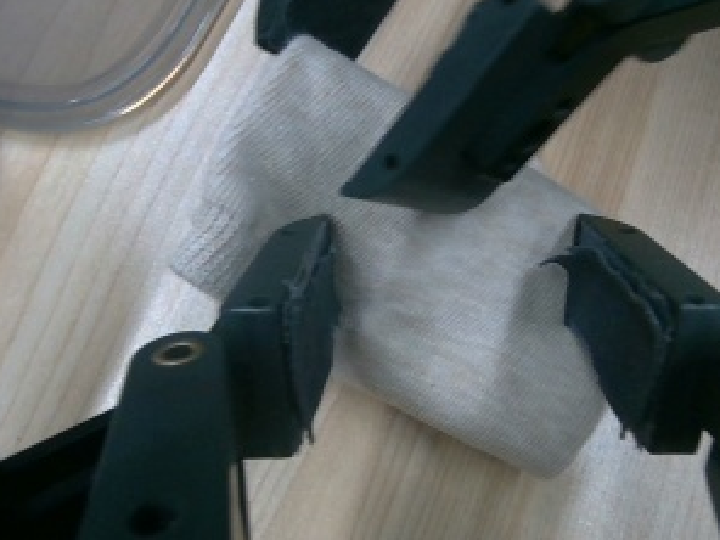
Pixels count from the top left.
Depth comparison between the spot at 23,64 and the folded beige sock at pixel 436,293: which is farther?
spot at 23,64

